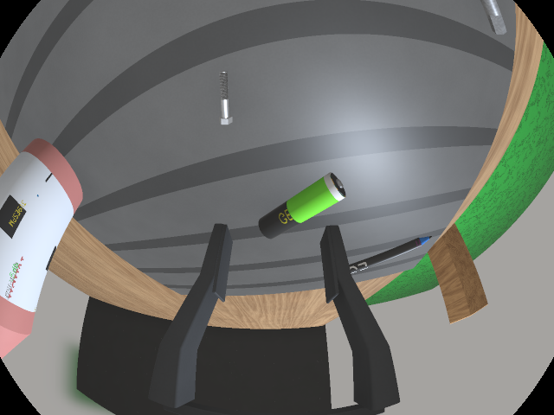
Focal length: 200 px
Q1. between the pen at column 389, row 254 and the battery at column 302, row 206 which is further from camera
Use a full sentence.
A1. Given the pen at column 389, row 254 and the battery at column 302, row 206, the farther one from the lens is the pen.

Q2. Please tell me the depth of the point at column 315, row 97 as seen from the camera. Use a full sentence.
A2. The point at column 315, row 97 lies at roughly 2.6 in from the camera.

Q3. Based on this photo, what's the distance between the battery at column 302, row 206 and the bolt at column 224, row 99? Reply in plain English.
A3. Straight-line distance, the battery at column 302, row 206 to the bolt at column 224, row 99: 2.3 in.

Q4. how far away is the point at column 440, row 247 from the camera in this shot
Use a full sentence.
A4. Looking through the camera, the point at column 440, row 247 is about 41.2 in away.

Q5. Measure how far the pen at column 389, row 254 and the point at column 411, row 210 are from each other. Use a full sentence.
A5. The point at column 411, row 210 lies at a distance from the pen at column 389, row 254 of about 2.3 in.

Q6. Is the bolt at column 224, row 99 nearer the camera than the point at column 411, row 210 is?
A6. yep

